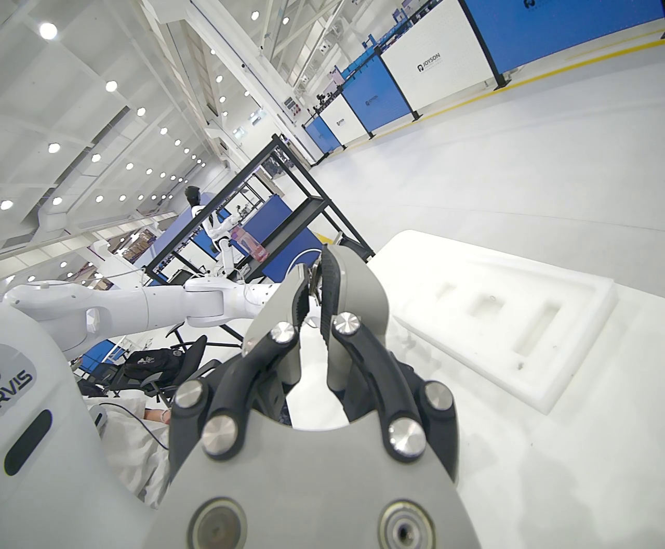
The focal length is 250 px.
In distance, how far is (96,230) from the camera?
5592mm

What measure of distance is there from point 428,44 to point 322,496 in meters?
4.017

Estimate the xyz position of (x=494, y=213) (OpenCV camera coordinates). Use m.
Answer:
(1.006, -0.284, 1.440)

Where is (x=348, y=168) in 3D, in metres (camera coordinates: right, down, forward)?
(0.415, -1.686, 4.475)

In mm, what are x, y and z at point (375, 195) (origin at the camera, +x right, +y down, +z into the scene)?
(563, -750, 2823)

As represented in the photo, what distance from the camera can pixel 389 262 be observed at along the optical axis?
746 mm

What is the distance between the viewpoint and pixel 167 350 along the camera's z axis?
2038 mm

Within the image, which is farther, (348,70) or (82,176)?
(82,176)

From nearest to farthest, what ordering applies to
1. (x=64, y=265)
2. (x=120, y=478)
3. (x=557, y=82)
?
(x=120, y=478), (x=557, y=82), (x=64, y=265)

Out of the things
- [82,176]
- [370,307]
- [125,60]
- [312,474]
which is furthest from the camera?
[82,176]

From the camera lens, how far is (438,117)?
3262mm

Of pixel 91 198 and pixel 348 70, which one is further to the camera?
pixel 91 198

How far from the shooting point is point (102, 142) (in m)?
4.491

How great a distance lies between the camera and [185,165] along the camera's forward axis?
622.1 cm

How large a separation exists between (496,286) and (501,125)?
7.826 feet

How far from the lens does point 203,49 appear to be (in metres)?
4.397

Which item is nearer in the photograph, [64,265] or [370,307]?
[370,307]

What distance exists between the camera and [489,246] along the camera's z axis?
1.302 metres

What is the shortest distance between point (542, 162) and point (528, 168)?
0.269ft

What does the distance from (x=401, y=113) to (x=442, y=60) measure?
3.389ft

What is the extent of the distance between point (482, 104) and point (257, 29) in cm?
492.4

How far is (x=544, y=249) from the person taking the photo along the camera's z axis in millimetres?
1081

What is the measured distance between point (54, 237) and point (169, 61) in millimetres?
4408
